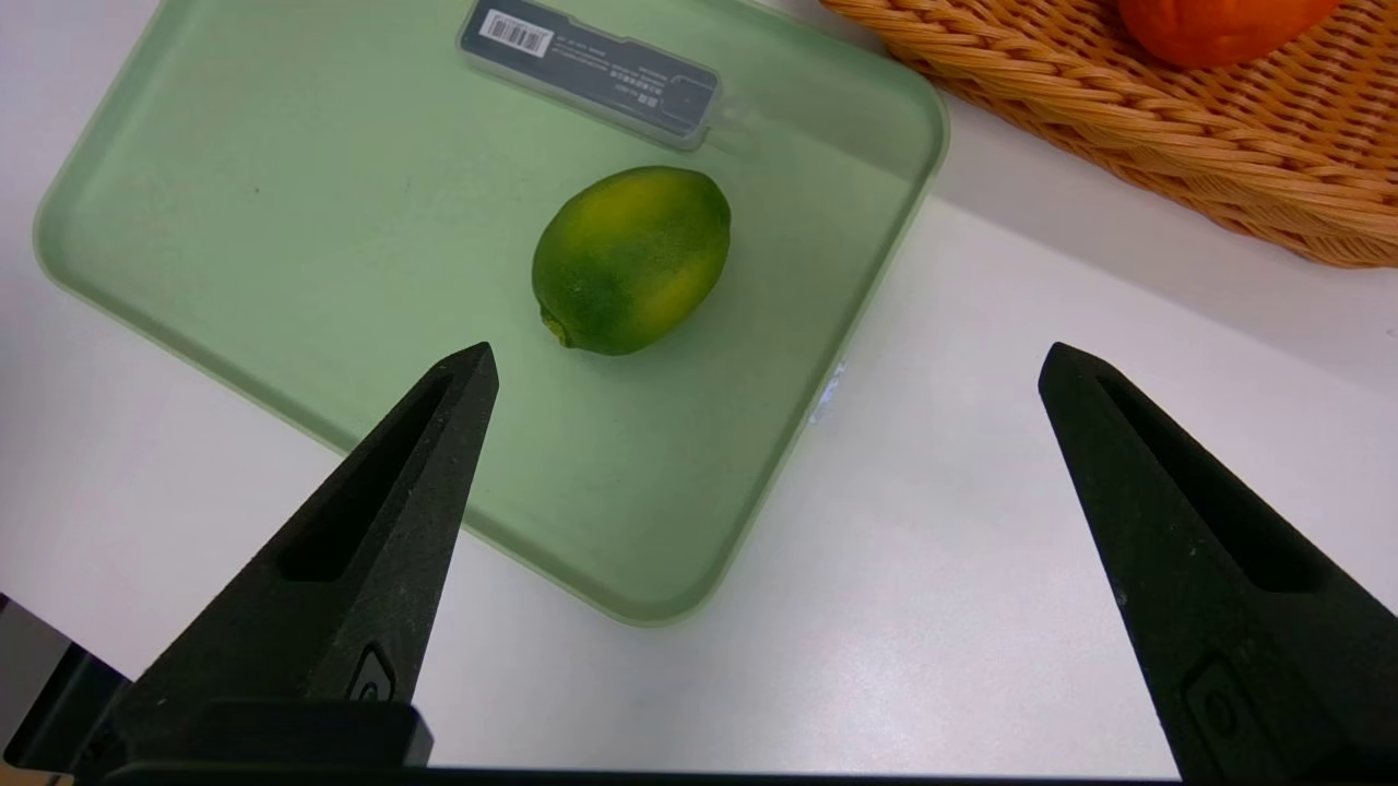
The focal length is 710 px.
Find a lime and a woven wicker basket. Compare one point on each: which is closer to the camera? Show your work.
Lime: at (634, 243), depth ~ 26.3 cm
Woven wicker basket: at (1259, 140), depth ~ 21.8 cm
Depths: 21.8 < 26.3
Closer to the camera: woven wicker basket
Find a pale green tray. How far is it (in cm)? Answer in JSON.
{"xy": [312, 187], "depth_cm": 34.5}
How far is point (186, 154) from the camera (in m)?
0.355
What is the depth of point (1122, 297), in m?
0.303
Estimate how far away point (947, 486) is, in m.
0.299
